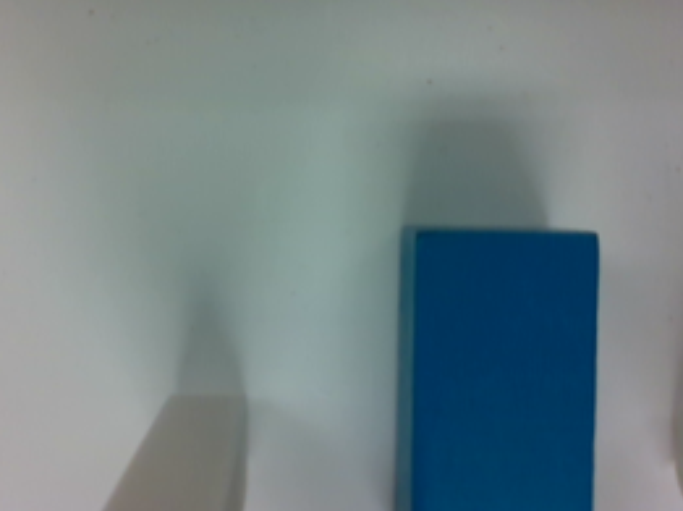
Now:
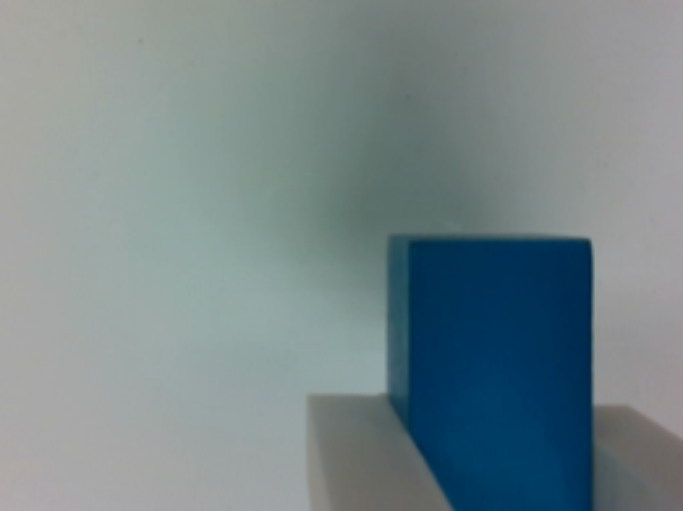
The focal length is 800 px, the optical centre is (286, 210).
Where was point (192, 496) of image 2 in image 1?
out of view
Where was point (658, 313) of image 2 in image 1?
out of view
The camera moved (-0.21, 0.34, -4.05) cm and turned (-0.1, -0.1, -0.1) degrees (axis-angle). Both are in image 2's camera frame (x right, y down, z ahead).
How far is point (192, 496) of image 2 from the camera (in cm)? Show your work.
Match in image 1: out of view, so can't triangulate
Estimated depth ≈ 19.6 cm
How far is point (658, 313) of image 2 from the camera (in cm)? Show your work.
Match in image 1: out of view, so can't triangulate
Estimated depth ≈ 19.5 cm
